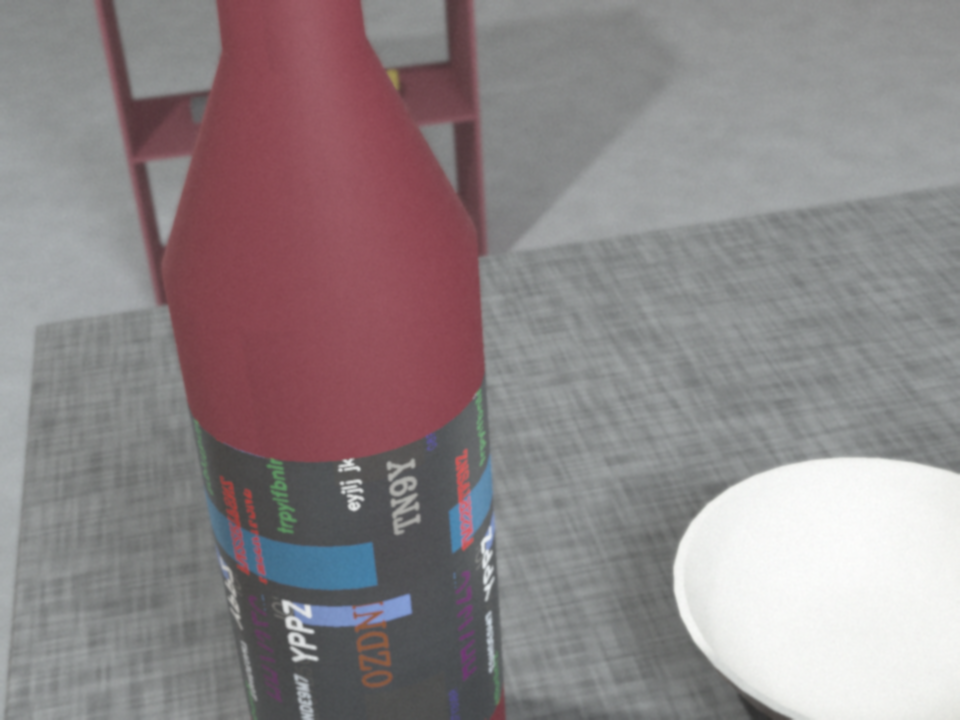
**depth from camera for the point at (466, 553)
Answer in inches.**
Estimated at 14.4 inches.

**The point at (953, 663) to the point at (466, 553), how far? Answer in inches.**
~7.6 inches

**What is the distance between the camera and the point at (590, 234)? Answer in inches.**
90.3 inches from the camera.

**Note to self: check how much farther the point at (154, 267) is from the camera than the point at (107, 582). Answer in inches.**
The point at (154, 267) is 62.0 inches farther back.

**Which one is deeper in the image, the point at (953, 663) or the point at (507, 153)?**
Probably the point at (507, 153).

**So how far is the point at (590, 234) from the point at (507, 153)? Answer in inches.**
~13.6 inches

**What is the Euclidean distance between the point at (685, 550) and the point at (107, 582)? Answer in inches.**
approx 8.4 inches

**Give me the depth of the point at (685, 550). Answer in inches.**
That's 18.6 inches.

